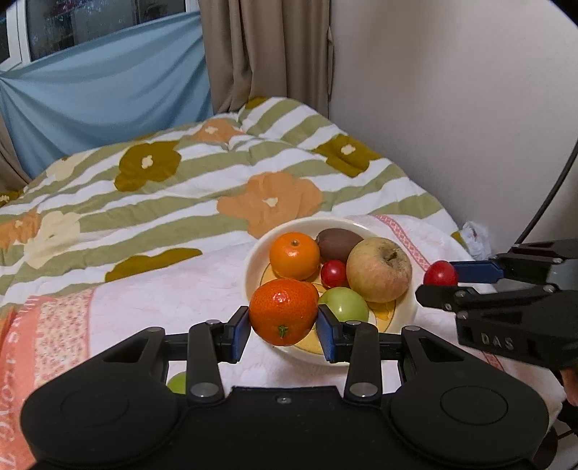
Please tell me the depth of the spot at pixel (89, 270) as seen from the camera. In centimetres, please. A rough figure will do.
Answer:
About 57 centimetres from the camera.
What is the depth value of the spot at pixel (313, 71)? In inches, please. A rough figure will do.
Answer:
The spot at pixel (313, 71) sits about 46 inches away.
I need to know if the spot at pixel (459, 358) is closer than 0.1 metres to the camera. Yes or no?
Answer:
yes
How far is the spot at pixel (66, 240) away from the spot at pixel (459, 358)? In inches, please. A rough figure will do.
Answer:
Straight line: 34 inches.
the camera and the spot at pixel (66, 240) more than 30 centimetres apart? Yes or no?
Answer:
yes
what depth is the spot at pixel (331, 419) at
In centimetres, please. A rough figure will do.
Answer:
Estimated at 5 centimetres.
